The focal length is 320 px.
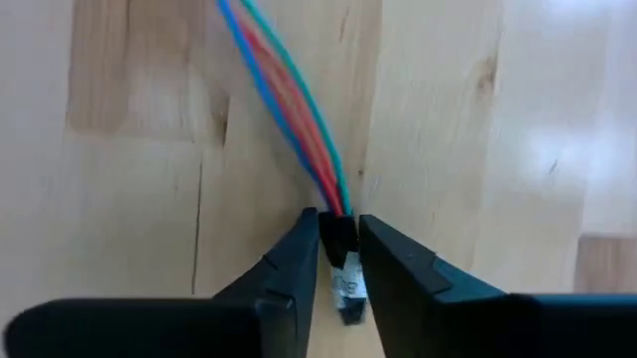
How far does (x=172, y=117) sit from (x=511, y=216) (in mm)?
125

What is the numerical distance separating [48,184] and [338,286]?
9.6cm

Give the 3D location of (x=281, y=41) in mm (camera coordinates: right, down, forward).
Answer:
(-11, -42, 99)

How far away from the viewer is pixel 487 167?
118 millimetres

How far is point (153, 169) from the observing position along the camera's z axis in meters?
0.099

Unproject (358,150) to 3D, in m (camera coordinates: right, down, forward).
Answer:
(0.014, -0.009, 0.109)

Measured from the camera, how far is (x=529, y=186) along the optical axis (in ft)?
0.399

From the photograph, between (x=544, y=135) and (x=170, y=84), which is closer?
(x=170, y=84)

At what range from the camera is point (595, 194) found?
0.418ft

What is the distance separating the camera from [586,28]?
11.4 centimetres

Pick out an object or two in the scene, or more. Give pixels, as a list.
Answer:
- wires (290, 104)
- cables (344, 262)

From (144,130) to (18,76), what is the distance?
0.116ft

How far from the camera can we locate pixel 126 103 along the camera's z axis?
95mm

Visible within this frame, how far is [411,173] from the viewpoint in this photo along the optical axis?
0.371 ft

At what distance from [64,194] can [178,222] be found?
0.034 meters

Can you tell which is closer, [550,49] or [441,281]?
[441,281]

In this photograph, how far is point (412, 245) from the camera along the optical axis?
0.082 meters

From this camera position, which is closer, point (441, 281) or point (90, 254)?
point (441, 281)
